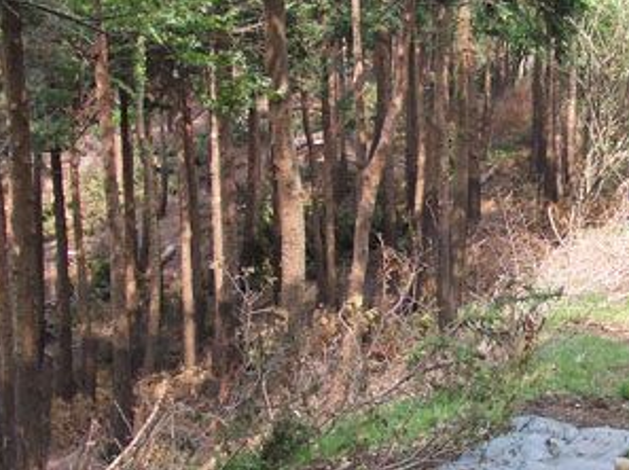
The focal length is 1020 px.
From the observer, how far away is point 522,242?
1589 centimetres

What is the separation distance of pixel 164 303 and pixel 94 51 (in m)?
14.1

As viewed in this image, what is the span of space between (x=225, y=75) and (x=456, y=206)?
7760 millimetres

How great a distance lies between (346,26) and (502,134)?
18.4 meters

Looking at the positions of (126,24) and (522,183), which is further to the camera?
(522,183)

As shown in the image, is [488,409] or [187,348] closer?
[488,409]

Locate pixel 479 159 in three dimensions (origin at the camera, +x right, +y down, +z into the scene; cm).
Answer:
(449, -204, 2745)

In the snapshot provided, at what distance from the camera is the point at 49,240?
38.8 meters

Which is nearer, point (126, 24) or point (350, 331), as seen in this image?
point (126, 24)

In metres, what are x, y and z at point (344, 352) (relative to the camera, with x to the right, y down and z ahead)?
(0.27, 0.99, 8.76)

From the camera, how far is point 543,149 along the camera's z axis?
26743 millimetres

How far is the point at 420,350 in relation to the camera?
8.46 meters

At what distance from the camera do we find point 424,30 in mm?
20365

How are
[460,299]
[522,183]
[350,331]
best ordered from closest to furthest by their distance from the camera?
1. [350,331]
2. [460,299]
3. [522,183]

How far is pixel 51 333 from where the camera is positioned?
107 feet

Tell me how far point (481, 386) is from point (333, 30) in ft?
56.2

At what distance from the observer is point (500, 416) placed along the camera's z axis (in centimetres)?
696

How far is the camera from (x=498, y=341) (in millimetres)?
8541

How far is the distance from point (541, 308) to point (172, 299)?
21.5m

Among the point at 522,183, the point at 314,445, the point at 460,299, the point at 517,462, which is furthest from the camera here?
the point at 522,183

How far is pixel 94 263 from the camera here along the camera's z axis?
111ft

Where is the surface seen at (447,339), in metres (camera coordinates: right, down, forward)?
(1.10, 0.86, 8.35)

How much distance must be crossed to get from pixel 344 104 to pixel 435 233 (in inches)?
473
